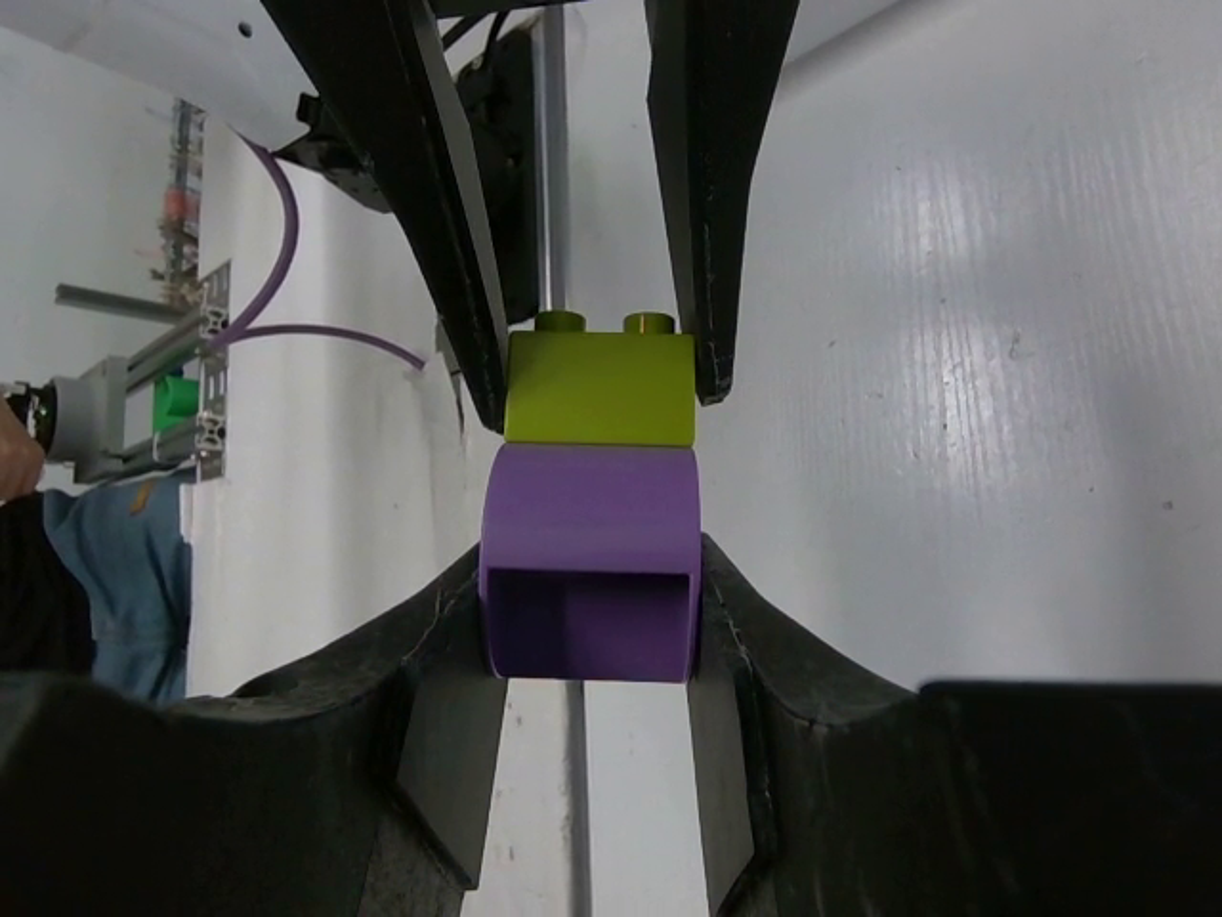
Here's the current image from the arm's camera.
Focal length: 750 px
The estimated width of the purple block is 31 mm.
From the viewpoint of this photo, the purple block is 107 mm away.
